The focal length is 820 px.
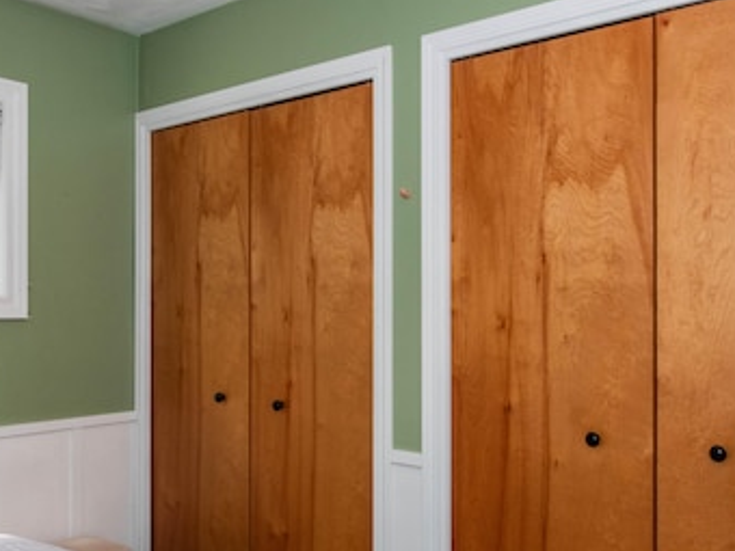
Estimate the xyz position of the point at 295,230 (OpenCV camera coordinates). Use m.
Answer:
(-0.24, -0.15, 2.75)

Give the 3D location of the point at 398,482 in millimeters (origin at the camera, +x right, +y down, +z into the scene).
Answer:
(93, 627, 2457)

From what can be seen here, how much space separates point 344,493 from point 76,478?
1092mm

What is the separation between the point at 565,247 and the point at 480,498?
737 millimetres

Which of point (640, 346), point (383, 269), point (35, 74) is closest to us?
point (640, 346)

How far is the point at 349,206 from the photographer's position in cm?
261

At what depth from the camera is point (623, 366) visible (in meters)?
2.07

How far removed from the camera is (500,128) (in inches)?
90.6

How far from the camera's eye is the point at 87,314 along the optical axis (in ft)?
10.1

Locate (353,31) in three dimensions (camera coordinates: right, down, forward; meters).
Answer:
(-0.05, -0.76, 2.64)

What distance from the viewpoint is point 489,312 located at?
2.31 m

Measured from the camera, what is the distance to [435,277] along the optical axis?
7.86 feet

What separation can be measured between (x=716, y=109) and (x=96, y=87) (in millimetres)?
2222

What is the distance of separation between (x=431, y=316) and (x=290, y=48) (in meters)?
1.06

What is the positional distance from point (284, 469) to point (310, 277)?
665 millimetres

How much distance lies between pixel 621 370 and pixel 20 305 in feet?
6.61

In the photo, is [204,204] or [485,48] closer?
[485,48]

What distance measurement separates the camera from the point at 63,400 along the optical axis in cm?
298

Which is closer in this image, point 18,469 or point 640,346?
point 640,346

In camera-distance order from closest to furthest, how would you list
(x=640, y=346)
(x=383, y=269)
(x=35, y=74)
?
1. (x=640, y=346)
2. (x=383, y=269)
3. (x=35, y=74)

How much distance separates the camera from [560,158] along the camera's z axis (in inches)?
86.3

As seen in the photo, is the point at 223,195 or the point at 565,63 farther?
the point at 223,195

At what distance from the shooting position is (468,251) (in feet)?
7.72
